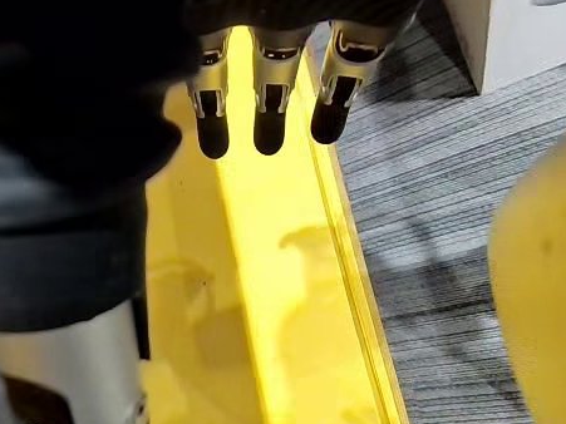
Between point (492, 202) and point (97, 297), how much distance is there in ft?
1.802

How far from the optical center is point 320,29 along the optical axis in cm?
61.2

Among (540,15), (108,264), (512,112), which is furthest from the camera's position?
(512,112)

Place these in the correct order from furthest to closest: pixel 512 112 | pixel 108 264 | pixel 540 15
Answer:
pixel 512 112 > pixel 540 15 > pixel 108 264

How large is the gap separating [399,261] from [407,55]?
29.9 cm

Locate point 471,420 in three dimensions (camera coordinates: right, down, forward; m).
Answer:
(0.243, 0.272, 0.510)

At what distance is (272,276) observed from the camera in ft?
1.367

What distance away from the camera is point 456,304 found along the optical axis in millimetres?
526

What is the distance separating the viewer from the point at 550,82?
1.633 ft

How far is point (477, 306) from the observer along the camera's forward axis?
516mm

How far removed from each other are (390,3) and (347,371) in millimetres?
376

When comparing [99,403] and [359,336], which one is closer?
[99,403]

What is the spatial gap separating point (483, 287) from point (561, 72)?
285 millimetres

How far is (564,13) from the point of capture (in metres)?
0.368

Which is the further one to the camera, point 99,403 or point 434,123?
point 434,123

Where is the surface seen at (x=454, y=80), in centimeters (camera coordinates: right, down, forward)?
(23.4, -18.0, 54.0)

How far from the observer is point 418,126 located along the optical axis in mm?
556

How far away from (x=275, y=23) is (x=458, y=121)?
0.534m

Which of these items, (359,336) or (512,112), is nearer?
(359,336)

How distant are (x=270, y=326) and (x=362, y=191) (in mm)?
269

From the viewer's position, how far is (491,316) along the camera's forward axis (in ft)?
1.673

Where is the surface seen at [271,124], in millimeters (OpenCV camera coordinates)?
(-5, -36, 155)

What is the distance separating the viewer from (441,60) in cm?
54.6
